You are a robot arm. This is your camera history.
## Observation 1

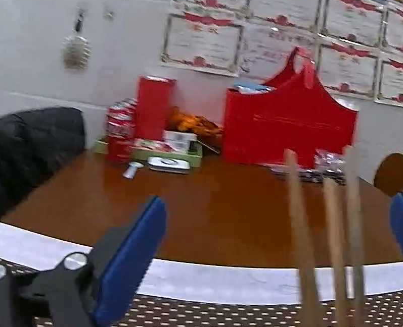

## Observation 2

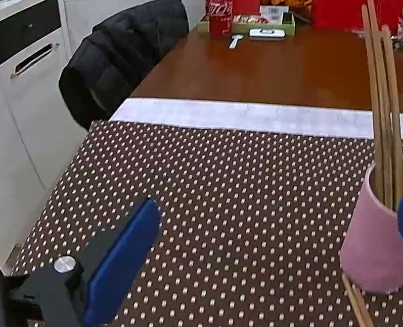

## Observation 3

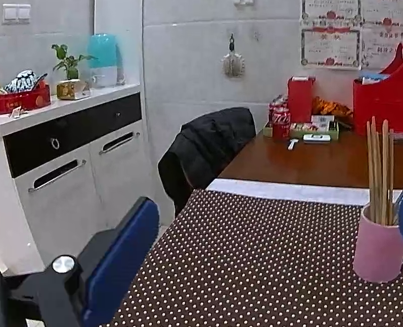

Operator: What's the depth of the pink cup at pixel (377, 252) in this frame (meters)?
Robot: Around 0.379 meters.
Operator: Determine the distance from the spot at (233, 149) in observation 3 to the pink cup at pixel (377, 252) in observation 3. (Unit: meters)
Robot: Around 0.730 meters.
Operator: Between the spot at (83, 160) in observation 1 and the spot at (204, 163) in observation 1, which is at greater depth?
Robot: The spot at (204, 163) in observation 1.
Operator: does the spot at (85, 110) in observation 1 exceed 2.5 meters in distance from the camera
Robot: No.
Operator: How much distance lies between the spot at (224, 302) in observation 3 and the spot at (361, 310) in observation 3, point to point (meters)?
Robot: Around 0.190 meters.
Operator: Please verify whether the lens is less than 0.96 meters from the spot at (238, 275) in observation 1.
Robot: Yes.
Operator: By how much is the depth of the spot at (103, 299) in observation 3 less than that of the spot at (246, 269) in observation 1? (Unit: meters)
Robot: 0.322 meters.
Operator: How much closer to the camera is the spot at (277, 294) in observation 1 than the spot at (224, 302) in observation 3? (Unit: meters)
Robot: 0.063 meters.
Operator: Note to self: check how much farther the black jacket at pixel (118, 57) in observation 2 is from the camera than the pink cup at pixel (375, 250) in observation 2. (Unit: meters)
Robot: Around 0.466 meters.
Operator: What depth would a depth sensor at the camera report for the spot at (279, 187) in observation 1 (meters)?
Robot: Around 0.739 meters.
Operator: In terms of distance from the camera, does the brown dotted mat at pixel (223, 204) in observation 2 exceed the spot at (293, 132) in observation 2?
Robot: No.
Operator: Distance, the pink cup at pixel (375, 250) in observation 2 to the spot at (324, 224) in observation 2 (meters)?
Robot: Around 0.100 meters.
